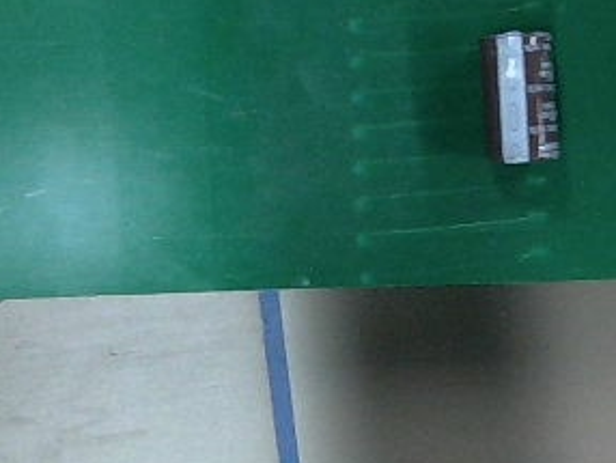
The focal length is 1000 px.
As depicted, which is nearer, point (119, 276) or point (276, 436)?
point (119, 276)

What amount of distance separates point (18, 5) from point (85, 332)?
167 mm

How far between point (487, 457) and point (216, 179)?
0.678 ft

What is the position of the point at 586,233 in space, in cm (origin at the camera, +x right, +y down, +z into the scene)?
(12.0, 0.1, 42.2)

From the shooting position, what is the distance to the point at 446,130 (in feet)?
1.370

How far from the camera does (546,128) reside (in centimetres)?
39.4

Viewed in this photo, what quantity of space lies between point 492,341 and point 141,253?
0.606 feet

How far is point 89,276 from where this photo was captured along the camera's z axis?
0.424m

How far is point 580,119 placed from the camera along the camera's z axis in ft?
1.369

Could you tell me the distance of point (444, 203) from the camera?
42.1cm

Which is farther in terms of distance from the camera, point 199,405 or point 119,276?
point 199,405

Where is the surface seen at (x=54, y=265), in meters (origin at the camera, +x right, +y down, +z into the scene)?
(-0.104, 0.014, 0.424)

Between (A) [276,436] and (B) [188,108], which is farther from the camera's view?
(A) [276,436]

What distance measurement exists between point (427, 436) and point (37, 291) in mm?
205

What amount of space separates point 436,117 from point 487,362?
0.146m

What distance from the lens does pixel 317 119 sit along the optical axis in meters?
0.417

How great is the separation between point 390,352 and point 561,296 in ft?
0.295

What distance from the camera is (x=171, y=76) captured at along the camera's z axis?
16.34 inches

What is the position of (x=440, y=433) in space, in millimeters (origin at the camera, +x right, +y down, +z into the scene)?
(67, 102, 505)

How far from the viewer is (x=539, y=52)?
391 mm

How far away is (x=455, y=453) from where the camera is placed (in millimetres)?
507
